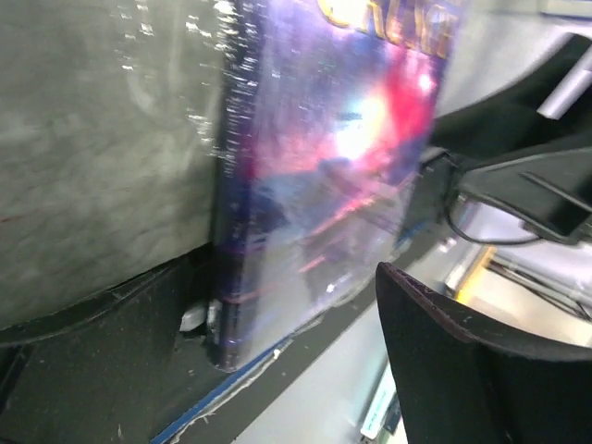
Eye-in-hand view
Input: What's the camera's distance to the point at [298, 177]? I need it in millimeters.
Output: 136mm
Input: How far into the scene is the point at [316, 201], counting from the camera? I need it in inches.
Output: 6.0in
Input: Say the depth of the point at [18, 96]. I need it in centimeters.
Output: 7.7cm
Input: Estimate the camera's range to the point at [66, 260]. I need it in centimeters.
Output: 9.9cm
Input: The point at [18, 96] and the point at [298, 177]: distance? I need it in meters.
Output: 0.085m
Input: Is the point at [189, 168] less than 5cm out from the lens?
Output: No
